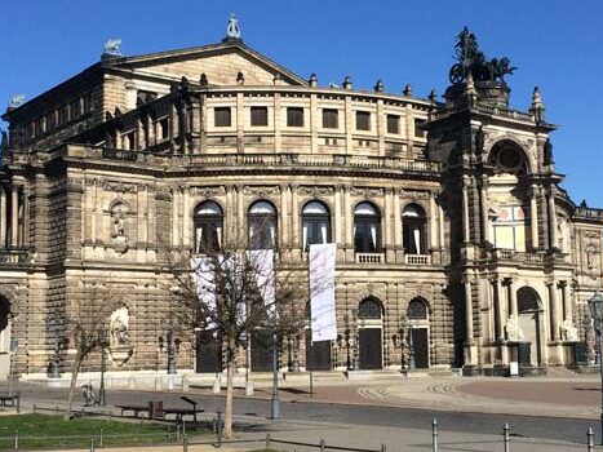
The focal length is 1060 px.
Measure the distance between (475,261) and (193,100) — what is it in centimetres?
2248

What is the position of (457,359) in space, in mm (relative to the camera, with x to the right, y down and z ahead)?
(10853, 9281, 73604)

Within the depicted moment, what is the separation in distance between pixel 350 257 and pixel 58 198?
769 inches

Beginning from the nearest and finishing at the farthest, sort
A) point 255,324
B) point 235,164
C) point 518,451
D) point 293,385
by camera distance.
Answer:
point 518,451 → point 255,324 → point 293,385 → point 235,164

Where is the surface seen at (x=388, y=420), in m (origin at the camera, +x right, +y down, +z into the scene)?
(2.76, 6.20, 33.85)

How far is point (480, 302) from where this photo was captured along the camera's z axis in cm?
7166

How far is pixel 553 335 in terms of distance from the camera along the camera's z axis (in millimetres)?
74487

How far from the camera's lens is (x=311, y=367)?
6787 cm

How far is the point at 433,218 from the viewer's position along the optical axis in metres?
75.0

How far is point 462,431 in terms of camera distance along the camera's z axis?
28966 millimetres

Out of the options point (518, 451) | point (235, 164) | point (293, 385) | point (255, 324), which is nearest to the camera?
point (518, 451)

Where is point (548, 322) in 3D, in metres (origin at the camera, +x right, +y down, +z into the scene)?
(17.41, 6.79, 74.74)

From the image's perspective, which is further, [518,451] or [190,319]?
[190,319]

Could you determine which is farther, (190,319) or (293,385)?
(293,385)

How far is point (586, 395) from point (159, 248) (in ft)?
108

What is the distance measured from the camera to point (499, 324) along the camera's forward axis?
71210 millimetres

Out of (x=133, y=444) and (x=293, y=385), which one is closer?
(x=133, y=444)

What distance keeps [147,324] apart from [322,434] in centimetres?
4225

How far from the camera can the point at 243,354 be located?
69.5 m

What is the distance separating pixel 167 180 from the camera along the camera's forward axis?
231ft

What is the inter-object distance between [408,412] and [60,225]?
35997 millimetres

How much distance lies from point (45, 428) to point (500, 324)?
151 feet

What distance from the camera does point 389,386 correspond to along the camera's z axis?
56121 mm
